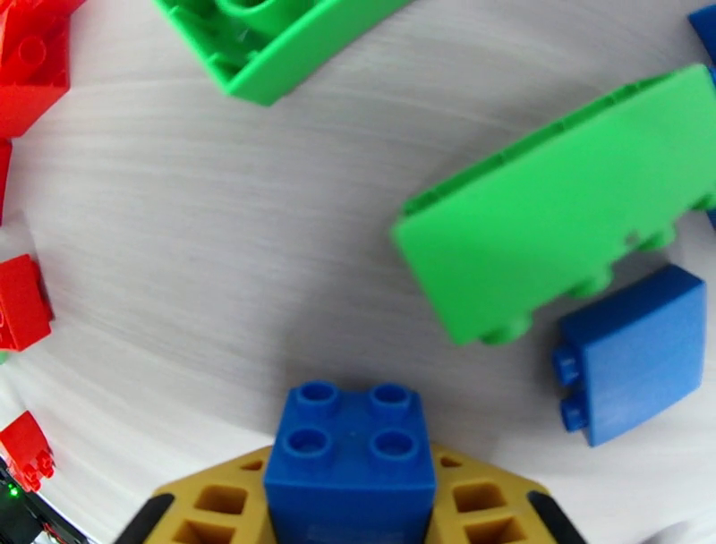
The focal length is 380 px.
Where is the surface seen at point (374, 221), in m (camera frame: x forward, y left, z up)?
(0.078, -0.004, 0.011)

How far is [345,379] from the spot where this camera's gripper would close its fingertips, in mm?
24

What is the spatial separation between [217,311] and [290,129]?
0.048m

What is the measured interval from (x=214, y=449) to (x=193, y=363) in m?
0.033

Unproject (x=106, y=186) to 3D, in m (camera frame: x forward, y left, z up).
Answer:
(0.086, 0.071, 0.025)

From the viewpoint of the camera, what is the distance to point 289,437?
0.064m

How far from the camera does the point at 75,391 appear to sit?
4.55 inches

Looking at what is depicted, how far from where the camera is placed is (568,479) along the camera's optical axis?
8.9cm

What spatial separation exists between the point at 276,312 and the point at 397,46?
0.215 feet

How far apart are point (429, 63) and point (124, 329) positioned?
0.359ft

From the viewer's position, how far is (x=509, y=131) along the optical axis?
0.068m

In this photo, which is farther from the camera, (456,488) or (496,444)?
(496,444)

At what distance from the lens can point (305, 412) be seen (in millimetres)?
73

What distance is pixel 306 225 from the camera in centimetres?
8.1

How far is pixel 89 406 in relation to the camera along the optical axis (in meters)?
0.116

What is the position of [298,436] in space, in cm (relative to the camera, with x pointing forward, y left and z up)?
(6.6, 1.1, -3.0)

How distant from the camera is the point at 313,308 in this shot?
0.282ft

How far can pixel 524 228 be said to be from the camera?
0.042m

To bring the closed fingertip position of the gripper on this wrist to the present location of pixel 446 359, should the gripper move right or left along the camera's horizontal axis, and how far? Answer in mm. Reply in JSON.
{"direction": "right", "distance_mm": 19}

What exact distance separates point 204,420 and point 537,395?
0.313 ft

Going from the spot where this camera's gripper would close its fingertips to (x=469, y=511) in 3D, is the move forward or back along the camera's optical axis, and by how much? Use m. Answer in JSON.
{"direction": "back", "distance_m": 0.021}

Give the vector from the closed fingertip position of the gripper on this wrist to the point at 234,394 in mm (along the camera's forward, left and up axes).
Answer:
(8, 36, 16)

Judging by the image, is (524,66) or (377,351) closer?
(524,66)

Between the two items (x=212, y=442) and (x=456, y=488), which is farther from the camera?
(x=212, y=442)

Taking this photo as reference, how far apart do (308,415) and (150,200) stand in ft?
0.214
